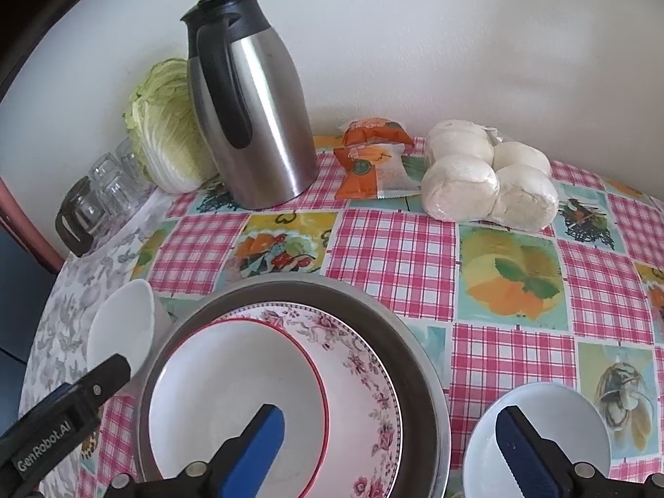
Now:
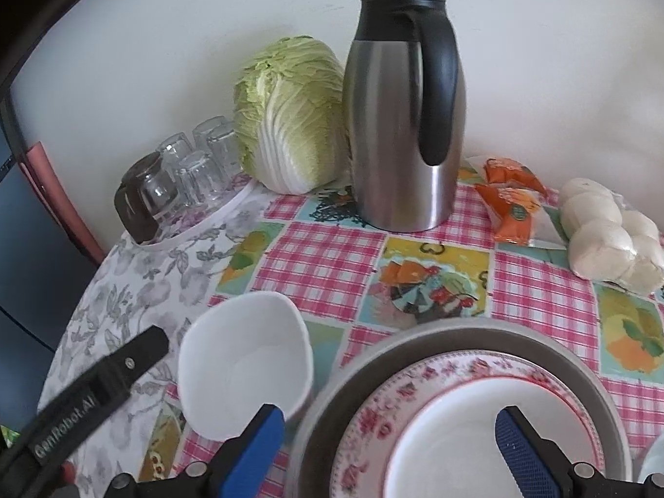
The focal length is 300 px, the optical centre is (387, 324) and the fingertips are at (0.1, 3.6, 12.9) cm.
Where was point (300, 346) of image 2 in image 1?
[149, 322]
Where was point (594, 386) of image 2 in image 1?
[392, 329]
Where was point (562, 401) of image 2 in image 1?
[285, 338]
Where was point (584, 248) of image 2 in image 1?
[431, 186]
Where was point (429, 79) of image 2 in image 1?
[212, 83]
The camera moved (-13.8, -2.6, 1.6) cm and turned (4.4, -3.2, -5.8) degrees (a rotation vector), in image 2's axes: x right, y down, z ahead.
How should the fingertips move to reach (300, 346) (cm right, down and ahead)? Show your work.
Same point in image 1: (149, 322)
Lens distortion: too large to triangulate
Depth by eye ≈ 19.8 cm
Right of the camera ≈ -5.9 cm
Down from the camera ≈ 1.5 cm
Offset = (right, down, depth) - fingertips = (-5.9, 1.5, 19.8) - (0.1, 3.6, 12.9) = (-6.0, -2.1, 6.9) cm
Would the fingertips close on that exact spot? no
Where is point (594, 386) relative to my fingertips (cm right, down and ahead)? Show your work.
Same point in image 1: (392, 329)
Lens distortion: too large to triangulate
Depth by eye ≈ 17.7 cm
Right of the camera ≈ 15.1 cm
Down from the camera ≈ 4.5 cm
Offset = (right, down, depth) - fingertips = (15.1, 4.5, 17.7) - (0.1, 3.6, 12.9) = (15.0, 0.9, 4.8) cm
Would the fingertips close on that exact spot? no
